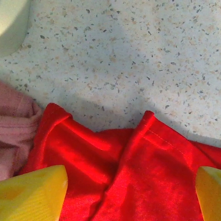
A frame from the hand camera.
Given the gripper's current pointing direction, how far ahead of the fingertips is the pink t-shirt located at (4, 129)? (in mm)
about 37 mm
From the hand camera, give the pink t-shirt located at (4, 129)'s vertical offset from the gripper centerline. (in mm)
4 mm up
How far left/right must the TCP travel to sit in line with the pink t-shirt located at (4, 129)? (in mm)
90 mm left
